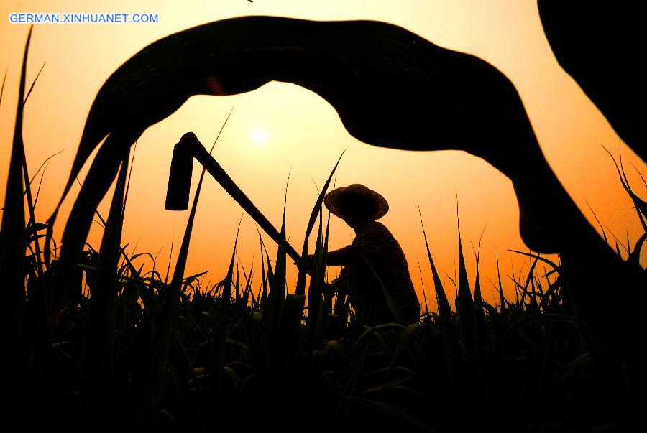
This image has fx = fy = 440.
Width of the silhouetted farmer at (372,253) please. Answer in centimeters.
49.4 cm
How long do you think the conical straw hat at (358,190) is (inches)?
15.3 in
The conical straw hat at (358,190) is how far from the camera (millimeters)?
2577 mm
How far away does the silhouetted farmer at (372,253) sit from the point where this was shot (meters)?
2.299 m
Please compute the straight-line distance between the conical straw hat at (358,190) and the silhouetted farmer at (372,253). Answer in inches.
17.5 in
